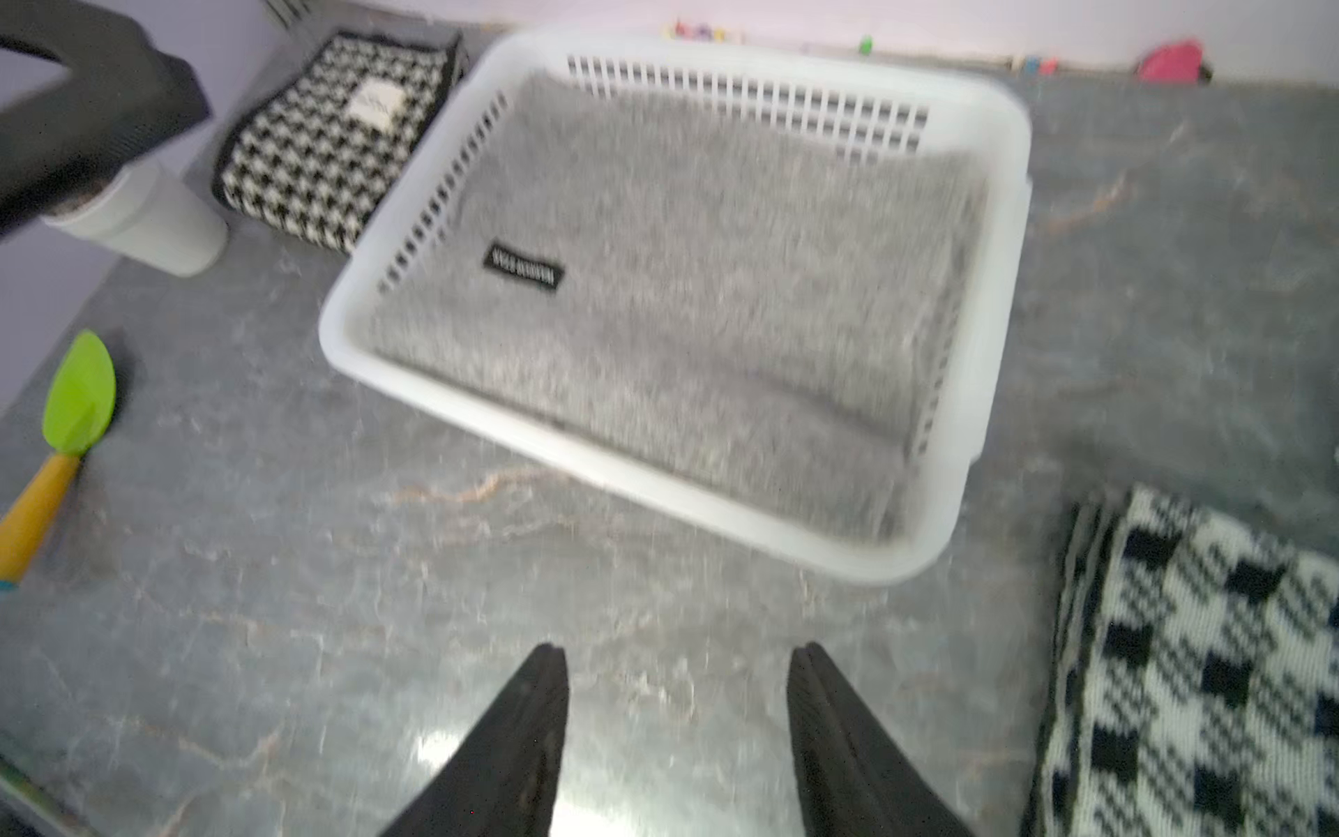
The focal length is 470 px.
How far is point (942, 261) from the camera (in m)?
0.250
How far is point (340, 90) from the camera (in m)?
0.443
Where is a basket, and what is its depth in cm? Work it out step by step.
Position in the image: (872, 111)
Edges: (414, 155), (1000, 360)
Span in pixels = √((1000 - 414)² + (360 - 155)²) = 621 px
Real span ≈ 34.7 cm
Distance = focal length × real span / span in pixels = 470 × 34.7 / 621 = 26.3 cm
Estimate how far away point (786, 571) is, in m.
0.290
